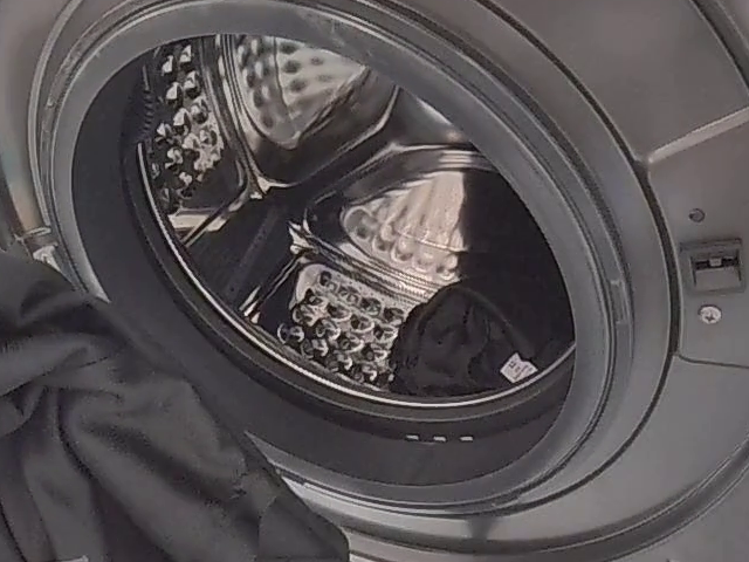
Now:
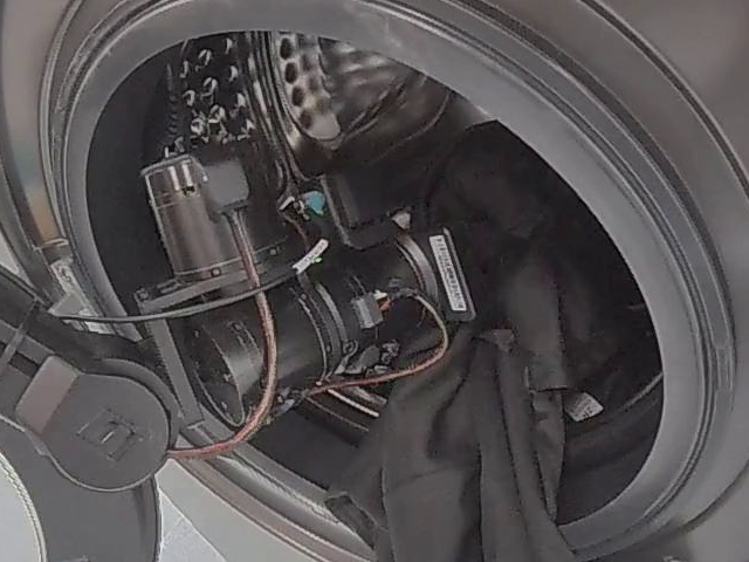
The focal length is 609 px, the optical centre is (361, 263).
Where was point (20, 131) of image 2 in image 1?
[9, 129]
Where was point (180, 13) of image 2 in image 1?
[161, 21]
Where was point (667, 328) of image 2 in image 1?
[572, 275]
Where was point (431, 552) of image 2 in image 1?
moved
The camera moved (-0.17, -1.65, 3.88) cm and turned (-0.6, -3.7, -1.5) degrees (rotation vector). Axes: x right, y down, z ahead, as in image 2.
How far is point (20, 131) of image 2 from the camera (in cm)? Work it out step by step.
Match in image 1: (9, 129)
Lens distortion: too large to triangulate
Depth ≈ 28.3 cm
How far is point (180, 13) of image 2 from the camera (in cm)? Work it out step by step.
Match in image 1: (161, 21)
Lens distortion: too large to triangulate
Depth ≈ 18.7 cm
